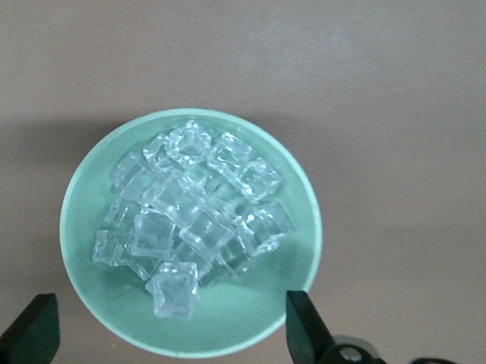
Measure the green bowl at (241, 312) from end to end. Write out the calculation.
Real span: about 13.1 cm
Endpoints: (61, 233), (321, 233)
Apparent span = 321 - 61 = 260 px
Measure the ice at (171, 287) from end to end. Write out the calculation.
Real span: about 2.9 cm
Endpoints: (171, 263), (173, 316)
Apparent span = sqrt((173 - 171)^2 + (316 - 263)^2) = 53 px
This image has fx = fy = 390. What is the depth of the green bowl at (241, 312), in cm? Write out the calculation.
Distance = focal length * real span / apparent span = 390 * 13.1 / 260 = 19.6 cm
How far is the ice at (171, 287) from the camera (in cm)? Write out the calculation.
Distance = focal length * real span / apparent span = 390 * 2.9 / 53 = 21.3 cm
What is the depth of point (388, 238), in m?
0.245
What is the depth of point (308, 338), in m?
0.117
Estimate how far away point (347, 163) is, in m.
0.239
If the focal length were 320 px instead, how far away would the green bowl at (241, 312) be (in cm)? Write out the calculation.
Distance = focal length * real span / apparent span = 320 * 13.1 / 260 = 16.1 cm
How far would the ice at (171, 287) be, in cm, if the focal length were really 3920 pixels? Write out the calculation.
Distance = focal length * real span / apparent span = 3920 * 2.9 / 53 = 214.5 cm
